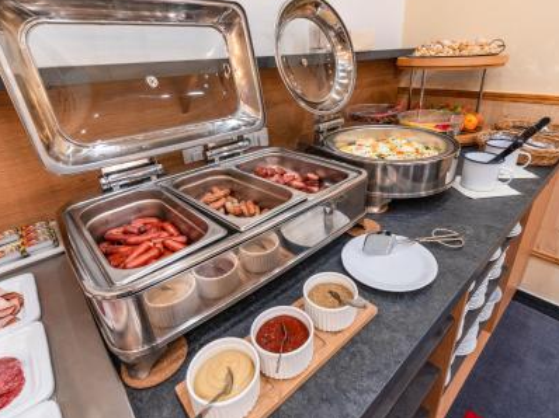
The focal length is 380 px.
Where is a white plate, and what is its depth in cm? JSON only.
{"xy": [391, 267], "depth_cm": 72.5}
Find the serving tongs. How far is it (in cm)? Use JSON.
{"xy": [391, 240], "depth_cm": 75.7}
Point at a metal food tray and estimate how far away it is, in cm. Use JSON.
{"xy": [139, 208], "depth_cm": 75.9}
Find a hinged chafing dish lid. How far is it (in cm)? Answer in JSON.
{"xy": [121, 69], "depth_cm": 77.5}
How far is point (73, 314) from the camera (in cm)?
61.6
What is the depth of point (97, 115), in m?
0.76
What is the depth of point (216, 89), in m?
0.91
